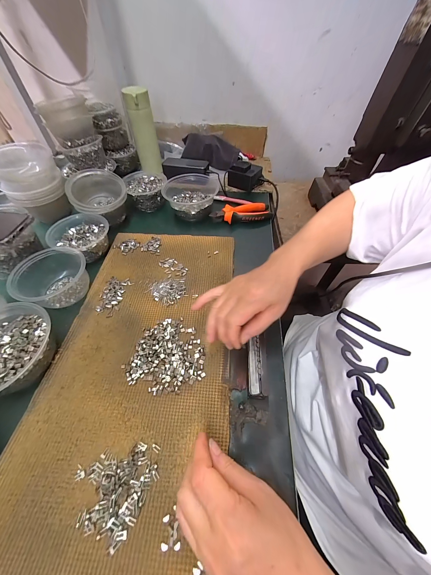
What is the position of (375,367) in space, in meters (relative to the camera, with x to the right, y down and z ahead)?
(0.160, 0.080, 0.207)

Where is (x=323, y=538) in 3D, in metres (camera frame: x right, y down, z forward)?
(0.156, 0.364, 0.300)

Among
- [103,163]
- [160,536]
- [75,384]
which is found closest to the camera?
[160,536]

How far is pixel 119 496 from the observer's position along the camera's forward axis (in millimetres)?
219

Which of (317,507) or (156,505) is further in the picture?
(317,507)

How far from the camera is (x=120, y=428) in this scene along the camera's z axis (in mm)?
258

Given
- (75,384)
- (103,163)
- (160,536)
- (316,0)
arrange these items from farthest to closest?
(103,163), (316,0), (75,384), (160,536)

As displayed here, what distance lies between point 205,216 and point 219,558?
0.51 metres

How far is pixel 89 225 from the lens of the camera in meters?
0.45

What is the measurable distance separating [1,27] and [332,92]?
0.90 m

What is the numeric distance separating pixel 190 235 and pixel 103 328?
0.26 meters

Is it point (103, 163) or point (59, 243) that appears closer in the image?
point (59, 243)

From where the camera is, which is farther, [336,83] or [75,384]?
[336,83]

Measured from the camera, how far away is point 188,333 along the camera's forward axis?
0.33 metres

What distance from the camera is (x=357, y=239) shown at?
12.26 inches

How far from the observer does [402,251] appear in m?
0.23

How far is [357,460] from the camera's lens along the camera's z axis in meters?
0.21

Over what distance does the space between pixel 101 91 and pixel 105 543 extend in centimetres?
89.0

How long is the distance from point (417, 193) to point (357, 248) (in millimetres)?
102

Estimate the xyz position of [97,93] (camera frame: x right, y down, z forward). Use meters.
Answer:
(-0.327, -0.536, 0.571)

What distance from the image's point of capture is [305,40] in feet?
1.48

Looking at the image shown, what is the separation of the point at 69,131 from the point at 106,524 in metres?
0.72

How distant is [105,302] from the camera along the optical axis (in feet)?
1.20
